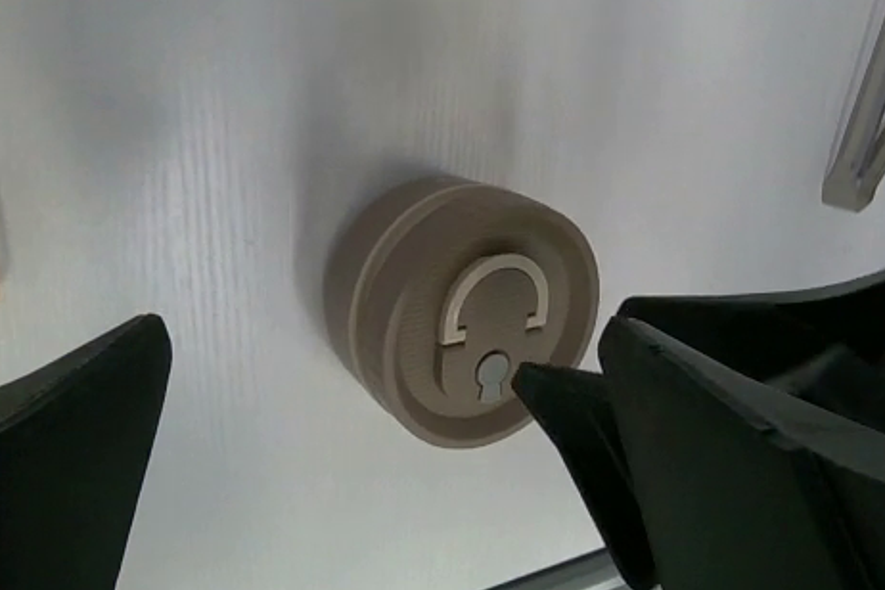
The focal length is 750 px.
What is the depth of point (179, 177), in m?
0.311
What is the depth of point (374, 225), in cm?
32.9
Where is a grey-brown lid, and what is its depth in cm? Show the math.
Pixel: (462, 280)
Edges: (375, 396), (540, 206)
Span in pixels = √((540 - 375)² + (396 - 206)²) = 252 px
Actual span ≈ 10.6 cm
Depth = focal length × actual span / span in pixels = 750 × 10.6 / 252 = 31.5 cm
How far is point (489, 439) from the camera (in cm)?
33.9
